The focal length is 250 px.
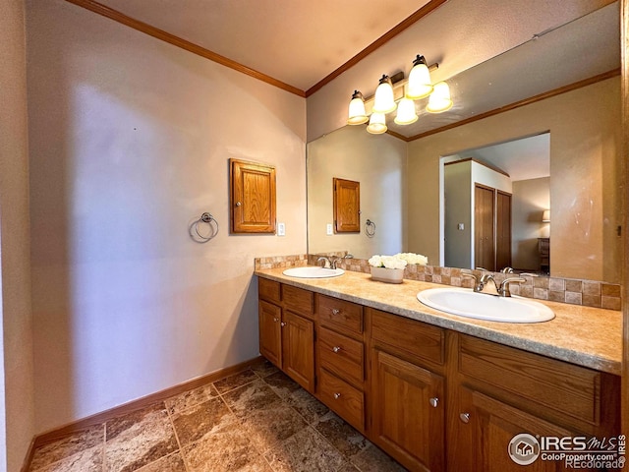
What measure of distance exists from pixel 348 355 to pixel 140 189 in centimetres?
159

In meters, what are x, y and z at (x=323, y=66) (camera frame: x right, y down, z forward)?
(0.08, -1.36, 1.97)

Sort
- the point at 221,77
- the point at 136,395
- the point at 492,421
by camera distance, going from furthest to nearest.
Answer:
the point at 221,77
the point at 136,395
the point at 492,421

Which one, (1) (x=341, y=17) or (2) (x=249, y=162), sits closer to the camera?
(1) (x=341, y=17)

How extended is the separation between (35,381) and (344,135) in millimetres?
2492

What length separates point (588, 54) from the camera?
1.02m

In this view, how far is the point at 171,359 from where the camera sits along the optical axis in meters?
1.68

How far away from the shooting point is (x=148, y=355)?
1597 mm

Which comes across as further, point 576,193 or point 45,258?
point 45,258

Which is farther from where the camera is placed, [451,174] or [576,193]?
[451,174]

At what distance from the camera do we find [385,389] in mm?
1116

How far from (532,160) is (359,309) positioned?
1095 millimetres

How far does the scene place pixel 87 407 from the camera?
55.6 inches

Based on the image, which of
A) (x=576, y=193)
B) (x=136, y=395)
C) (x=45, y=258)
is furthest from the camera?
(x=136, y=395)

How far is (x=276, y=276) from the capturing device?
179 cm

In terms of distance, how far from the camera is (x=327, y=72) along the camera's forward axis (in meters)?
2.05

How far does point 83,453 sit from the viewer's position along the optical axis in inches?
49.5

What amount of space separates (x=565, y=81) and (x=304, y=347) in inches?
73.7

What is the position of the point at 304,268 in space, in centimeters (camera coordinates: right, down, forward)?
(-9, 28, 205)

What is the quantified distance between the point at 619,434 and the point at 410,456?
27.8 inches

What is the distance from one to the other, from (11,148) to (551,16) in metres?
2.37

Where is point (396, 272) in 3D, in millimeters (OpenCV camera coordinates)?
(502, 225, 1503)

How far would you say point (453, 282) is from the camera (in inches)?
55.9
